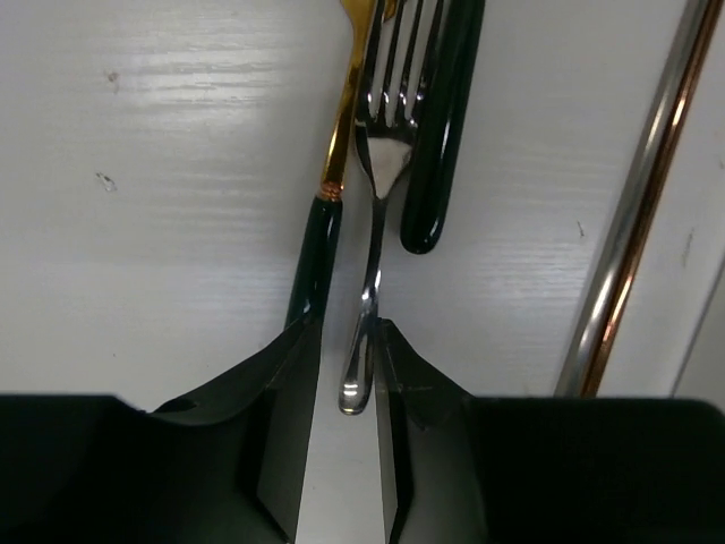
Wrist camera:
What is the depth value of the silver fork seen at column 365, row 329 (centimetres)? 17.8
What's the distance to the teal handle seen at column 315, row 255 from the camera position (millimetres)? 154
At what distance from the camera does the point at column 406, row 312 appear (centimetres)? 17.8
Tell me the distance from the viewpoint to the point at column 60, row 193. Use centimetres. 14.7
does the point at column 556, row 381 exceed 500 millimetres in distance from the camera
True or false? False.
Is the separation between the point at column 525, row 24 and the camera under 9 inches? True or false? True.
